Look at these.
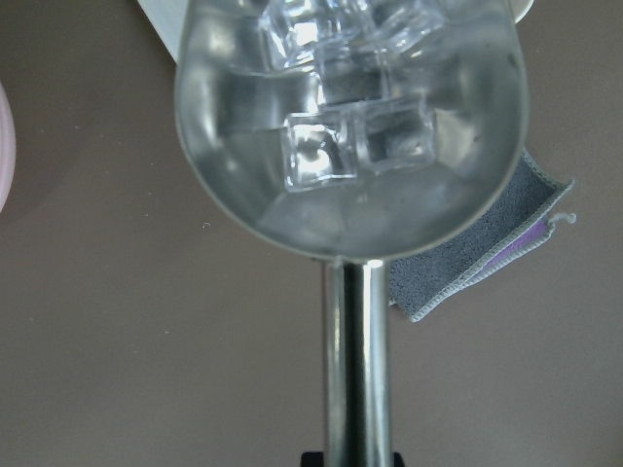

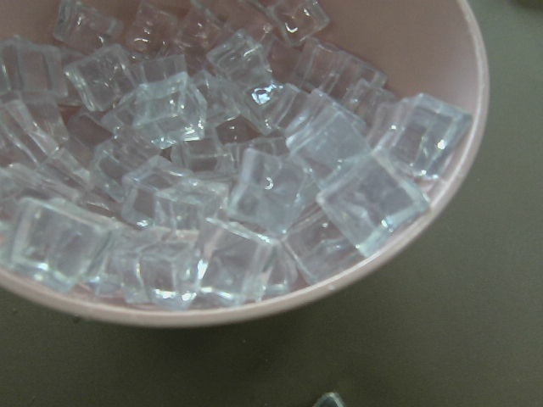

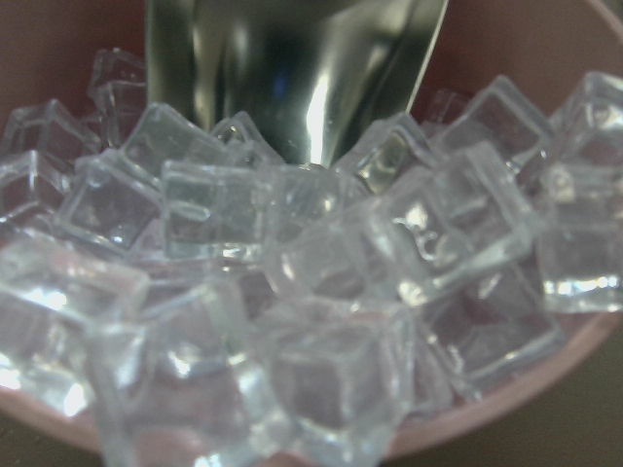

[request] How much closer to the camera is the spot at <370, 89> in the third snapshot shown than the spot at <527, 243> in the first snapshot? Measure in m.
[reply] 0.164 metres
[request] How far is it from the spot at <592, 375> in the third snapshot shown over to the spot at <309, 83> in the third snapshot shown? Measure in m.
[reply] 0.172 metres
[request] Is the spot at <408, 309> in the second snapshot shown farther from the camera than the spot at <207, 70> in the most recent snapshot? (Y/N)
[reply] Y
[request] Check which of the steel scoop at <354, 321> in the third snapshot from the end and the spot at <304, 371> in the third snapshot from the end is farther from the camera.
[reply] the spot at <304, 371> in the third snapshot from the end
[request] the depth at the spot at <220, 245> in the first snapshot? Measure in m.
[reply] 0.297 metres
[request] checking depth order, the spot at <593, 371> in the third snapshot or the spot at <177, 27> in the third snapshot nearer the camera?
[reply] the spot at <177, 27> in the third snapshot
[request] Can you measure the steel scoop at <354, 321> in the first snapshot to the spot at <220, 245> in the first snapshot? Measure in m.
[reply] 0.208 metres
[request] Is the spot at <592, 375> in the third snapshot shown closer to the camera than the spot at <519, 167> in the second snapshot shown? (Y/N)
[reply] Y
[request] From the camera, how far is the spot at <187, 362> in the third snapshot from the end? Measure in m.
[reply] 0.302 metres
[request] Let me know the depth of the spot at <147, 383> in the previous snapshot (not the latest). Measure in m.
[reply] 0.177 metres
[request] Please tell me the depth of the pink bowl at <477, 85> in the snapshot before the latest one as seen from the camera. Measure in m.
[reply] 0.123 metres
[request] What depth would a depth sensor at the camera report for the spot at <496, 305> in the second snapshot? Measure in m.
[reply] 0.200 metres
